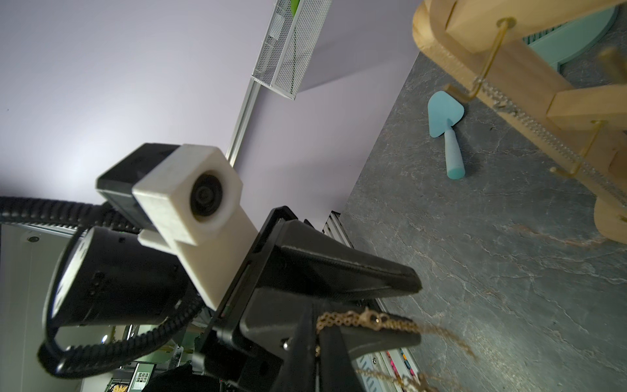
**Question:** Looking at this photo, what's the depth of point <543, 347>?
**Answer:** 232mm.

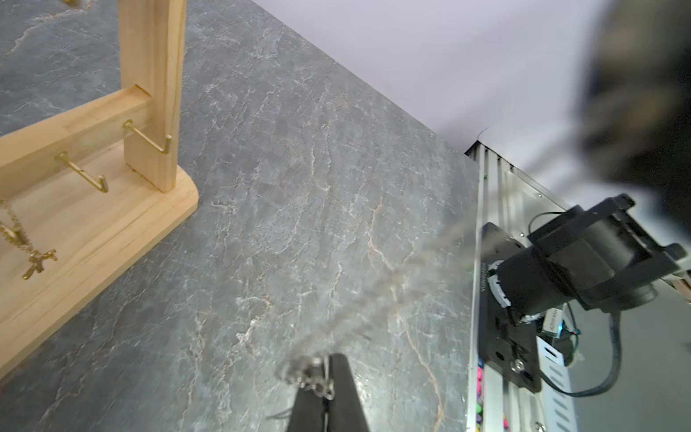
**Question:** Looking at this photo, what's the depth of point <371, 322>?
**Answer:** 279mm.

